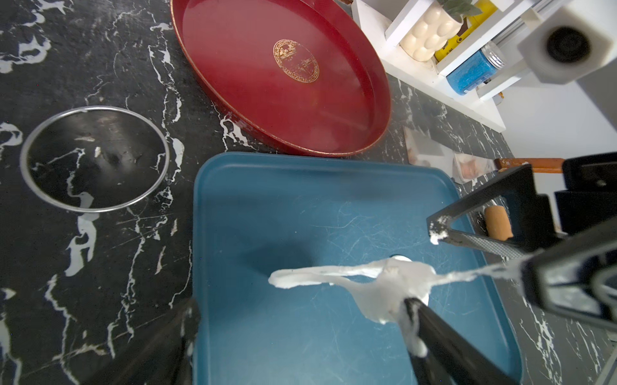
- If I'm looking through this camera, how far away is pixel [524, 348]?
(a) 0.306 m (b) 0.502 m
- (a)
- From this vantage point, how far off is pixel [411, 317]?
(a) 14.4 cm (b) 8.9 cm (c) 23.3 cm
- (b)
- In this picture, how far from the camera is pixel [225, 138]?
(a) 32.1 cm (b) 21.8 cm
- (b)
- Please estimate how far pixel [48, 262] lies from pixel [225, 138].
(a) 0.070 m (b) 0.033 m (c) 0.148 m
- (c)
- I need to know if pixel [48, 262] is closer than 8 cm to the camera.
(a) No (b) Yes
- (a)
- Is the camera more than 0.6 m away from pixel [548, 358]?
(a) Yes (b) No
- (b)
